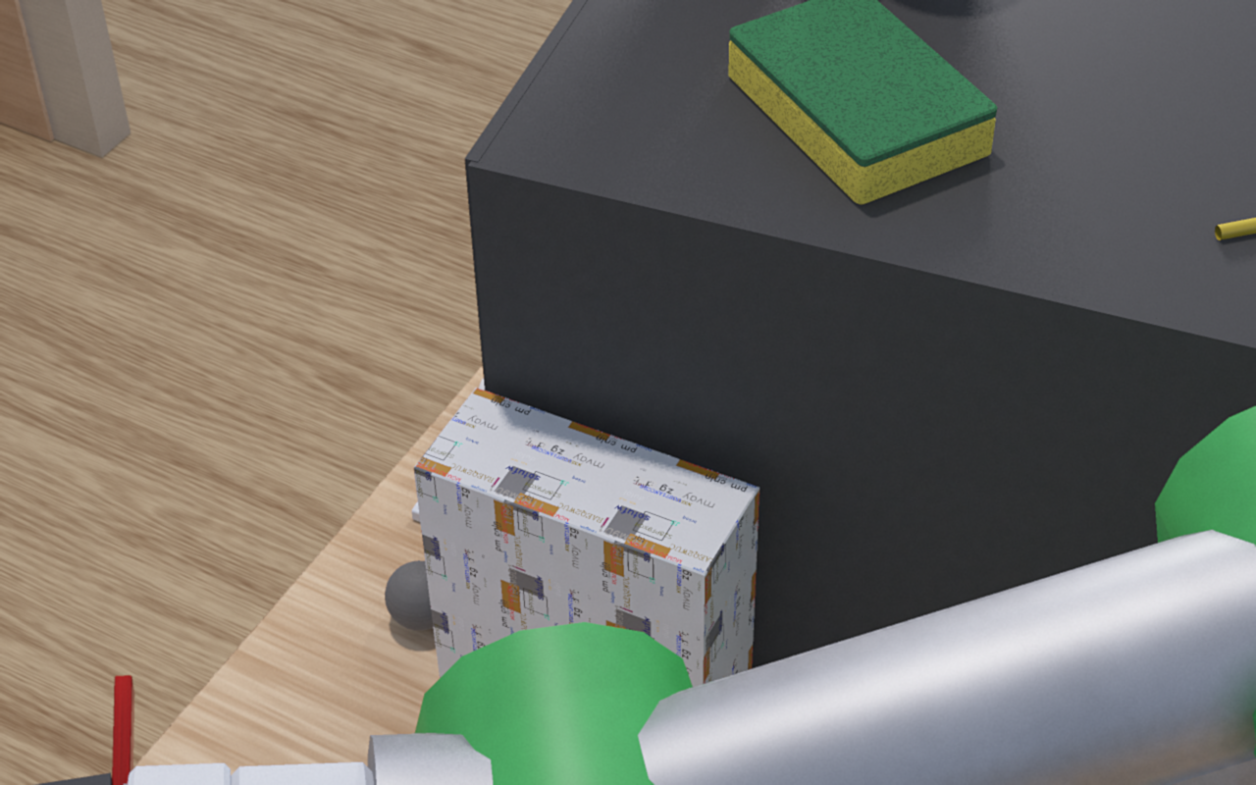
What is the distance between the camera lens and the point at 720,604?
3.371 ft

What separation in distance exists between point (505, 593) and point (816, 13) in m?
0.324

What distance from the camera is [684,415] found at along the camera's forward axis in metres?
1.044

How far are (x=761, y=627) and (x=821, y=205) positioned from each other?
274 millimetres

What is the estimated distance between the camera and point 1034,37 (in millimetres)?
1047

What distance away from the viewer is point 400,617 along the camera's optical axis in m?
1.203

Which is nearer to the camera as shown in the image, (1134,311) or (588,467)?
(1134,311)

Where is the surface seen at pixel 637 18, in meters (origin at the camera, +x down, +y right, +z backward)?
(-0.186, 0.005, -1.063)

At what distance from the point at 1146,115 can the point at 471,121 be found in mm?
1987

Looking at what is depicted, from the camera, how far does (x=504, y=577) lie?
1.063 m

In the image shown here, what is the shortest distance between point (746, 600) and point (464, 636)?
154 millimetres

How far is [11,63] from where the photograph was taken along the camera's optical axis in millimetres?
2826

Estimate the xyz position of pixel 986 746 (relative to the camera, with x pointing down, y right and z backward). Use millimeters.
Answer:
(114, 115, -688)

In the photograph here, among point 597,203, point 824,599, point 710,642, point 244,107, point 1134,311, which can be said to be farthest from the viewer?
point 244,107

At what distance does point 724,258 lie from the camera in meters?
0.964

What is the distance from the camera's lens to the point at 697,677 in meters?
1.042

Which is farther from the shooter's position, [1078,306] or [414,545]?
[414,545]

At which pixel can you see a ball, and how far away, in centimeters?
(409, 597), 119.6 centimeters
